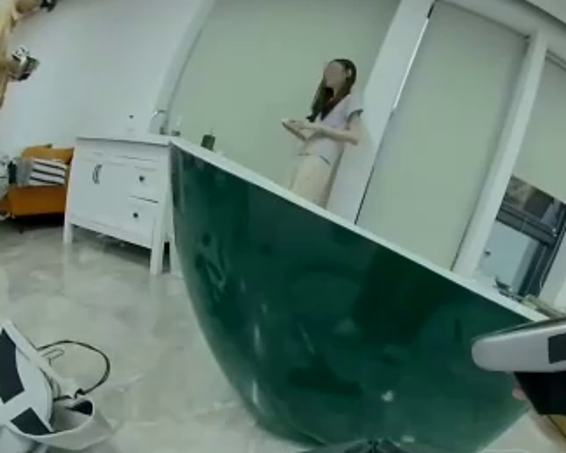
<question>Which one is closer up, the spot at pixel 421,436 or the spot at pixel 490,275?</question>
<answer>The spot at pixel 421,436.</answer>
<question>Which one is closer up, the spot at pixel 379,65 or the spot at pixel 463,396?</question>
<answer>The spot at pixel 463,396.</answer>
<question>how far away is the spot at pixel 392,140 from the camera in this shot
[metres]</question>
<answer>1.85 m.</answer>
